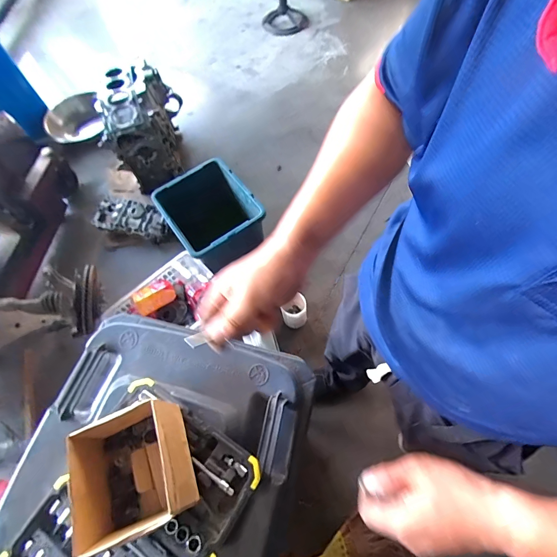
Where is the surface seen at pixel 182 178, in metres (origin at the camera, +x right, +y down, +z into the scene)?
(-0.425, -0.446, 1.464)

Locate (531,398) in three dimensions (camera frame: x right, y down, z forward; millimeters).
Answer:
(186, 87, 240)

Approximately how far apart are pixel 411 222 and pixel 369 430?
1.086m

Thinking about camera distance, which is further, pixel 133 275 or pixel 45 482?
pixel 133 275

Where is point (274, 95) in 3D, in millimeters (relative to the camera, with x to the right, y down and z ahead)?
(-26, -1149, 2029)

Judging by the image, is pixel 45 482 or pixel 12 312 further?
pixel 12 312

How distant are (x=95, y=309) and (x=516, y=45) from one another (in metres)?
1.497

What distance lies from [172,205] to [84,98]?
131.2 centimetres

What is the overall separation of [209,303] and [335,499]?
1.061m

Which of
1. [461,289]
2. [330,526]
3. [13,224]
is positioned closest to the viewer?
[461,289]

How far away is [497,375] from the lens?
261 mm

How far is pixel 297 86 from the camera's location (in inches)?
81.26

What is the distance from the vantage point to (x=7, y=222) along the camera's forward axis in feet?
5.184

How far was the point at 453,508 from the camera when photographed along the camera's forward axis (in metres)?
0.303

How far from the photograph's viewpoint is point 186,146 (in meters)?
2.059

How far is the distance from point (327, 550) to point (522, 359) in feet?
3.825

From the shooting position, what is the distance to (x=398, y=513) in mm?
320

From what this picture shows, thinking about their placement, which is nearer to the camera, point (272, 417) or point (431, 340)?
point (431, 340)

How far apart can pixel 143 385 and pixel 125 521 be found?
0.183 metres

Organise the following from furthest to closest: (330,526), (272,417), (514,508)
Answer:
(330,526) > (272,417) > (514,508)

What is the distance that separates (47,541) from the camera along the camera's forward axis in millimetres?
506

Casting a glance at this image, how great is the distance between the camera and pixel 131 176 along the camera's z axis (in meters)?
1.697

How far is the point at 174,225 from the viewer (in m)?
1.433
